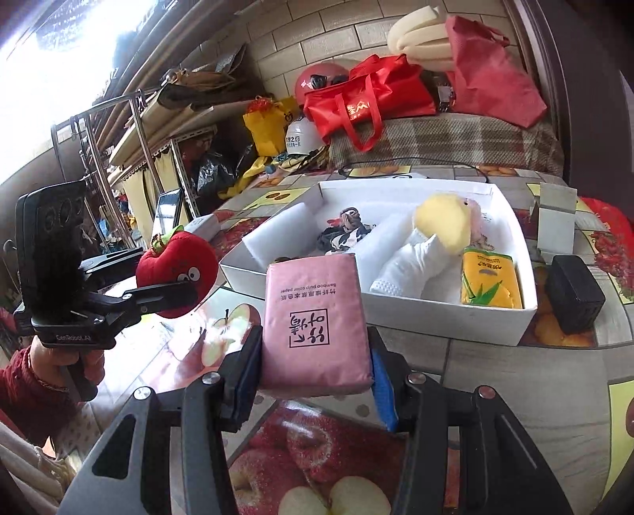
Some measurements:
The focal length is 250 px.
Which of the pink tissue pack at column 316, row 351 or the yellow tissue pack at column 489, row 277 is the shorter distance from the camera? The pink tissue pack, I think.
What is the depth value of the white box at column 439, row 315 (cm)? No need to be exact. It's about 15 centimetres away.
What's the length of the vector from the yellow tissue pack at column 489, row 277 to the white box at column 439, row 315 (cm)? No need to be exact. About 6 centimetres, straight-line.
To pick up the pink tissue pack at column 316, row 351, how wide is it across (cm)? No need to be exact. roughly 5 centimetres
